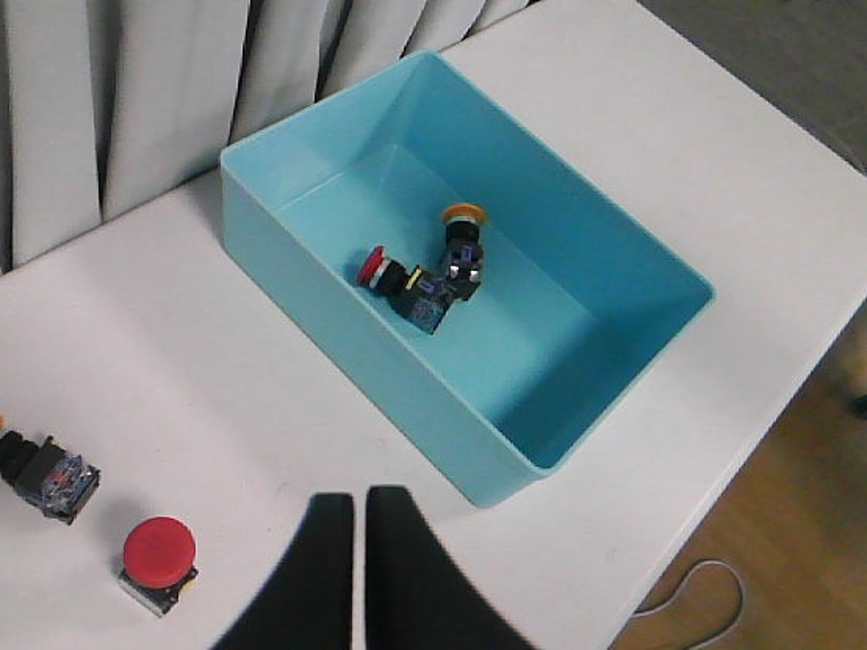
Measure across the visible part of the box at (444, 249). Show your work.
Real size ~ 24.5 cm
Opposite edges: (339, 365), (542, 143)
Apparent size = sqrt((542 - 339)**2 + (365 - 143)**2) = 301 px
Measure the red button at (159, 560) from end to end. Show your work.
Real size ~ 3.7 cm
Opposite edges: (159, 517), (159, 588)
Apparent size = 588 - 517 = 71 px
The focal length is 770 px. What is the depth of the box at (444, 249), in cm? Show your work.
Depth = focal length * real size / apparent size = 770 * 24.5 / 301 = 62.7 cm
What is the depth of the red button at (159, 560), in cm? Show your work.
Depth = focal length * real size / apparent size = 770 * 3.7 / 71 = 40.1 cm
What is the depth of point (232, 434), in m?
0.540
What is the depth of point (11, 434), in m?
0.472
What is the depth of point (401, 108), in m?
0.675
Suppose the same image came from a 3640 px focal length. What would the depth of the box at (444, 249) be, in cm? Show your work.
Depth = focal length * real size / apparent size = 3640 * 24.5 / 301 = 296.3 cm
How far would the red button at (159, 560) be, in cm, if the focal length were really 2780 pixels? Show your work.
Depth = focal length * real size / apparent size = 2780 * 3.7 / 71 = 144.9 cm
